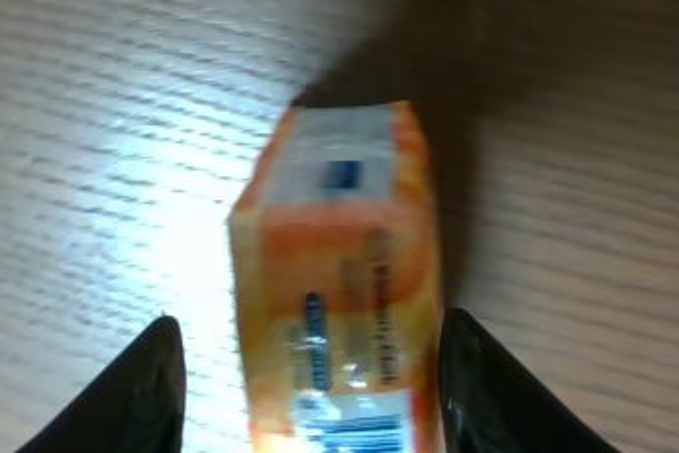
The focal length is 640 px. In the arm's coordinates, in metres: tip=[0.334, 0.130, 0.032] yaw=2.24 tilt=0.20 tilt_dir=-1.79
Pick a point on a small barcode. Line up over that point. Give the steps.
Small barcode: pixel (356, 444)
Where the gripper would land: (299, 369)
Offset right in the image: about 0.009 m
Offset up in the image: about -0.002 m
Image right, in the arm's axes = (cos(yaw), sin(yaw)) = (cos(2.24), sin(2.24)) = (-0.620, 0.784)
Image up, in the arm's axes = (-sin(yaw), cos(yaw)) = (-0.784, -0.620)
Move = offset right * image right + offset up * image up = 0.009 * (-0.620, 0.784) + (-0.002) * (-0.784, -0.620) = (-0.004, 0.008) m
Target = tip + move = (0.334, 0.130) + (-0.004, 0.008) = (0.330, 0.138) m
Length of the move = sqrt((-0.004)^2 + 0.008^2) = 0.009 m
Lined up already (within 0.02 m)? 0.009 < 0.02, so yes
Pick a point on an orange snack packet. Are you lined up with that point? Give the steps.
Orange snack packet: pixel (334, 218)
Where the gripper would land: (299, 369)
Offset right in the image: about 0.005 m
Offset up in the image: about 0.028 m
Image right, in the arm's axes = (cos(yaw), sin(yaw)) = (cos(2.24), sin(2.24)) = (-0.620, 0.784)
Image up, in the arm's axes = (-sin(yaw), cos(yaw)) = (-0.784, -0.620)
Move = offset right * image right + offset up * image up = 0.005 * (-0.620, 0.784) + 0.028 * (-0.784, -0.620) = (-0.025, -0.013) m
Target = tip + move = (0.334, 0.130) + (-0.025, -0.013) = (0.309, 0.117) m
Length of the move = sqrt((-0.025)^2 + (-0.013)^2) = 0.028 m
Lined up (within 0.02 m)? 0.028 >= 0.02, so no
